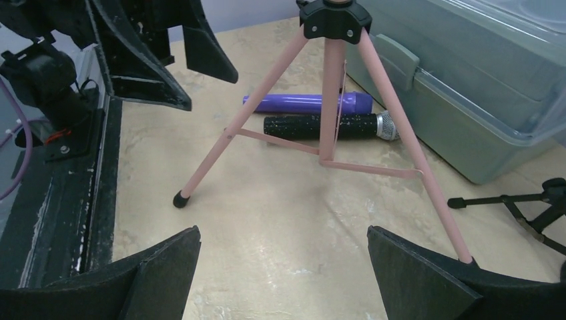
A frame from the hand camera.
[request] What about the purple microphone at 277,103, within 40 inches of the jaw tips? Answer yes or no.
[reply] Yes.
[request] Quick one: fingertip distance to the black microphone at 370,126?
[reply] 14.3 inches.
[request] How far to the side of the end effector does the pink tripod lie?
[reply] 1.8 inches to the right.
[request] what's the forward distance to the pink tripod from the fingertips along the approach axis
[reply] 7.2 inches.
